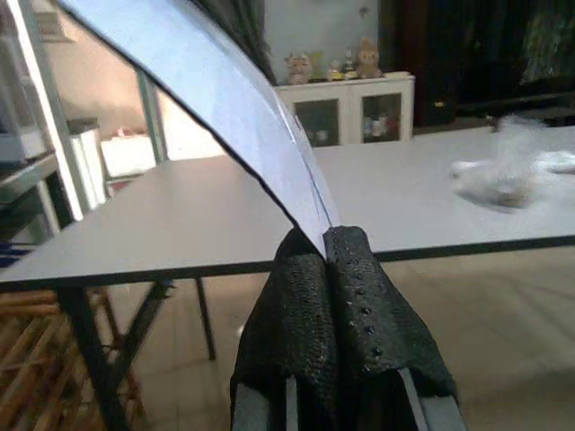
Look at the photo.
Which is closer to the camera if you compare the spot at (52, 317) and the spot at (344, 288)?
The spot at (344, 288).
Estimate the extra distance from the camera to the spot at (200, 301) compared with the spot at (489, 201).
Roughly 0.582 m.
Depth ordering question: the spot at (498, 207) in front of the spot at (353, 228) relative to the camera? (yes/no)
No.
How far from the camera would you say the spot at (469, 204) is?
Roughly 0.541 m.
